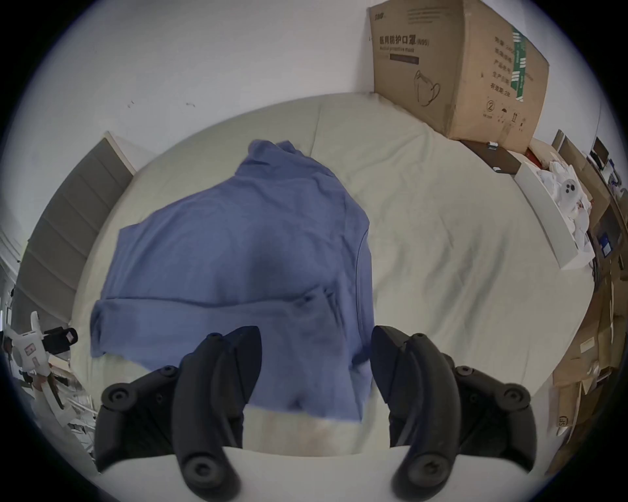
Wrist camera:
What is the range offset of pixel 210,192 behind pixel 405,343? 0.267 m.
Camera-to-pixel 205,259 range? 0.258 m.
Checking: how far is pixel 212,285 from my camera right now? 0.233 m.
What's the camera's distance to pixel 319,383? 0.153 m.
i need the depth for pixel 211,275 0.241 m.
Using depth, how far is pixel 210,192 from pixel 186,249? 0.138 m.
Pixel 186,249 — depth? 0.278 m.
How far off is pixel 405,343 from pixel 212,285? 0.244 m.
